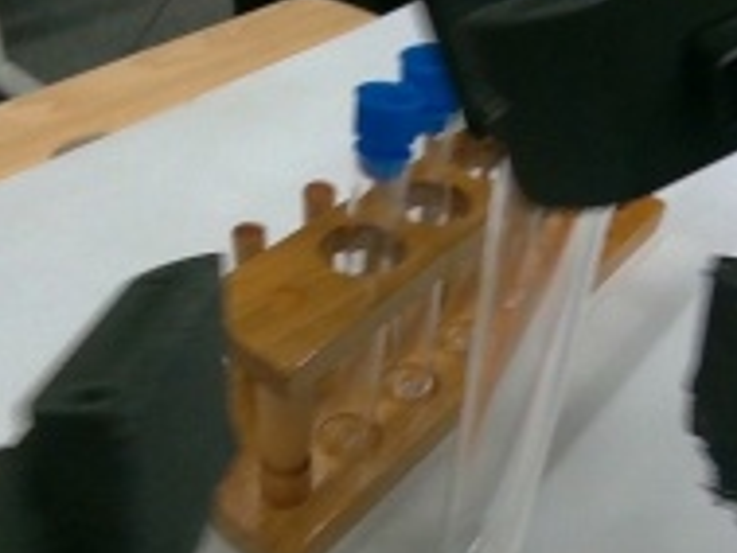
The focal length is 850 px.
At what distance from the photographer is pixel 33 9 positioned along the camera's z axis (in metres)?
2.039

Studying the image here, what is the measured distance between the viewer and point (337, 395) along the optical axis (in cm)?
24.1

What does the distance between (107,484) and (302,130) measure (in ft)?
1.218

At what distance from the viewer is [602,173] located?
0.277ft

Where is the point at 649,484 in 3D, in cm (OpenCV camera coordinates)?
(9.1, 6.7, 27.0)

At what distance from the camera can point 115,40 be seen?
194.0 centimetres

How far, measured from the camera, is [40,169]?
39.1 cm

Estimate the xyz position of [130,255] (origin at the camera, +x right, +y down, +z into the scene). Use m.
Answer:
(-0.096, -0.009, 0.346)

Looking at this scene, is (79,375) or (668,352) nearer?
(79,375)

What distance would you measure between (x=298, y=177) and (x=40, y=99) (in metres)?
0.184

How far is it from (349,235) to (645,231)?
0.193 meters

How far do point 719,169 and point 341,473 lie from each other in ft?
0.912

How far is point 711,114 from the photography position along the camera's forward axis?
8.4 cm

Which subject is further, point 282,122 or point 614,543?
point 282,122

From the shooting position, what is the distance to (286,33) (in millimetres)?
569

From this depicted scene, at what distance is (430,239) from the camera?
22.1cm

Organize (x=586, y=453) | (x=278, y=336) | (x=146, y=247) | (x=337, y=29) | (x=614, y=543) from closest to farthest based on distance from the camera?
(x=278, y=336), (x=614, y=543), (x=586, y=453), (x=146, y=247), (x=337, y=29)

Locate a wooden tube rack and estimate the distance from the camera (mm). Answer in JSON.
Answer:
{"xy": [341, 332], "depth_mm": 193}
